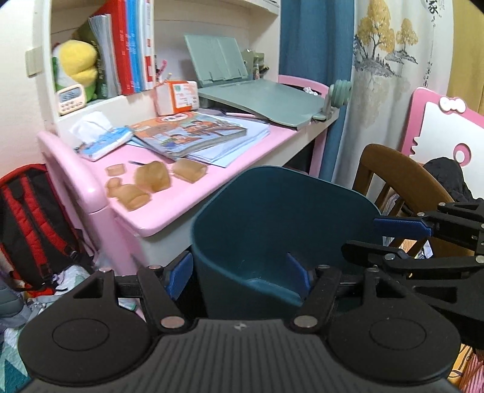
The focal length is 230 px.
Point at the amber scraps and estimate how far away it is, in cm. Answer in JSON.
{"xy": [151, 178], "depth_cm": 28.9}
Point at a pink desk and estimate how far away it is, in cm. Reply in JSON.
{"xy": [193, 193], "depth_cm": 29.9}
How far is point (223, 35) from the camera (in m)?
0.880
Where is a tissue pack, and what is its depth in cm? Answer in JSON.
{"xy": [102, 139], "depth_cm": 40.9}
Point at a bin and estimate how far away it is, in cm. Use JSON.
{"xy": [272, 212], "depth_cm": 40.1}
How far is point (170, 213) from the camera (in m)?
0.269
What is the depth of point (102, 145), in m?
0.392
